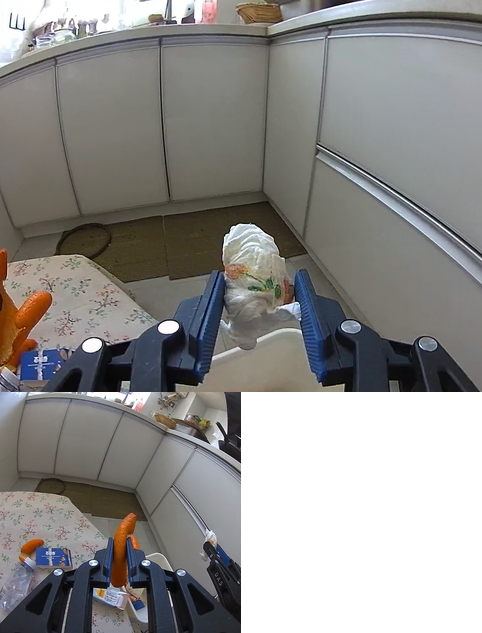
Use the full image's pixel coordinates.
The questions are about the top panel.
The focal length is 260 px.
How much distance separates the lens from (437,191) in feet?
1.072

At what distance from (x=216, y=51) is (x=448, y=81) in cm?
77.2

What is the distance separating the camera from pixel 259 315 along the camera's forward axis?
103 mm

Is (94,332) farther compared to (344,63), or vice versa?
(344,63)

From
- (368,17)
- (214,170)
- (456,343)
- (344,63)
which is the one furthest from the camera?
(214,170)

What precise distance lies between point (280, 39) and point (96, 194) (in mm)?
901

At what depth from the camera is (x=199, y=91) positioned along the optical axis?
886mm

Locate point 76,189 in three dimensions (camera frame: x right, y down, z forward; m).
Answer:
(-0.667, -0.037, 0.898)

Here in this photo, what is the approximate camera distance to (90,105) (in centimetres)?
78.2

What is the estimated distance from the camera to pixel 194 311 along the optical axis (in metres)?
0.088

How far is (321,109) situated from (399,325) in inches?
21.56

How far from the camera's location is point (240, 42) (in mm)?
838

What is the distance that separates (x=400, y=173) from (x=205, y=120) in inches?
28.41

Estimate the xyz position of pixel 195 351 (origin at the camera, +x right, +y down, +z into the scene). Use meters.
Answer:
(-0.015, 0.047, 0.068)

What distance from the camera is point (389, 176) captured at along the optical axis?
43.3cm

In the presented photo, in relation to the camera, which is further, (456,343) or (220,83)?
(220,83)

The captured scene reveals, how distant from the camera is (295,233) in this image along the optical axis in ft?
3.223
